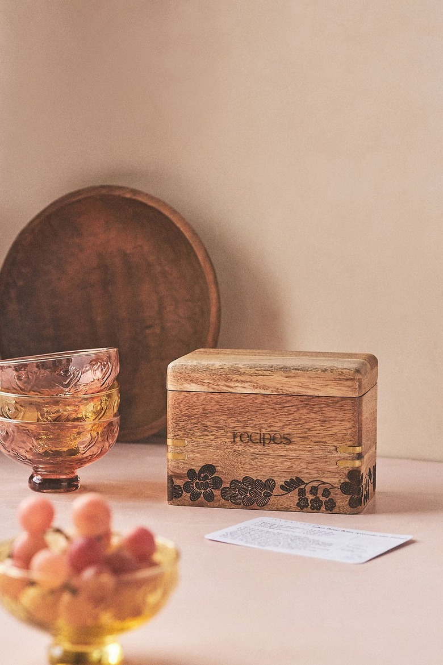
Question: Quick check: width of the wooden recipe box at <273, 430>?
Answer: 19.0 cm

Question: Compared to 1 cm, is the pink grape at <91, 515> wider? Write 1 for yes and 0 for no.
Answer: 1

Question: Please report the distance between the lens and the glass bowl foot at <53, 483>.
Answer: The depth is 120.3 cm.

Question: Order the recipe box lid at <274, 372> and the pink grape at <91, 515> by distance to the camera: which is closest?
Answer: The pink grape is nearer the lens.

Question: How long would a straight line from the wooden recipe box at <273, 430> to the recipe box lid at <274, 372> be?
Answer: Just about 5.4 cm.

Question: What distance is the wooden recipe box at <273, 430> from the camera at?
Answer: 112.8 cm or so.

